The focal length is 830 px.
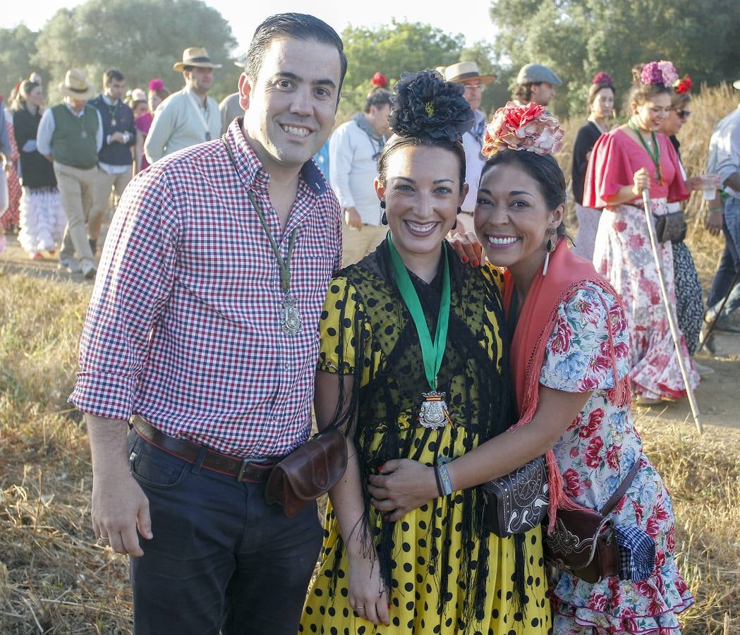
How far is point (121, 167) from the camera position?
9.85m

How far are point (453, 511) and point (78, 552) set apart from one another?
1953 mm

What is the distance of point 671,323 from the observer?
17.7 ft

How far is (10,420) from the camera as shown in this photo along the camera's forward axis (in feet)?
15.3

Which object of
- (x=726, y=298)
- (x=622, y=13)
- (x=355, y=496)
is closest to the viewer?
(x=355, y=496)

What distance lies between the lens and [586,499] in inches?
96.3

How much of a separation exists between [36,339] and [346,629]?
183 inches

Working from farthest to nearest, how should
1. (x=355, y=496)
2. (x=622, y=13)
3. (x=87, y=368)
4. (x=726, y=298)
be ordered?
(x=622, y=13)
(x=726, y=298)
(x=355, y=496)
(x=87, y=368)

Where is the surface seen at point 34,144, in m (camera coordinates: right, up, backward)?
(-4.13, 2.14, -10.22)

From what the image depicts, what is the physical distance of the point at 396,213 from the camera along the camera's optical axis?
2367mm

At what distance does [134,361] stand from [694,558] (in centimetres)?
257

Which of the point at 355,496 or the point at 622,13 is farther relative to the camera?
the point at 622,13

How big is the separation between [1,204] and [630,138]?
12.7 feet

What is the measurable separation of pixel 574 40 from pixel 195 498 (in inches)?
882

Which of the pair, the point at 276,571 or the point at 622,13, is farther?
the point at 622,13

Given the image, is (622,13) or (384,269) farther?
(622,13)

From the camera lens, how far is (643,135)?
5.53 metres

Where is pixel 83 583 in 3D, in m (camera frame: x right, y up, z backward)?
(-1.14, -1.05, -3.29)

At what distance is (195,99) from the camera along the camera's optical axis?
24.3ft

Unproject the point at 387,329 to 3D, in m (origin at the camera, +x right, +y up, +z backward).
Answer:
(0.05, -0.03, -2.30)

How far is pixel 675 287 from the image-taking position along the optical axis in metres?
5.74

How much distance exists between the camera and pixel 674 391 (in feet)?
18.4

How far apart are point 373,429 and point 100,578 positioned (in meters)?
1.67
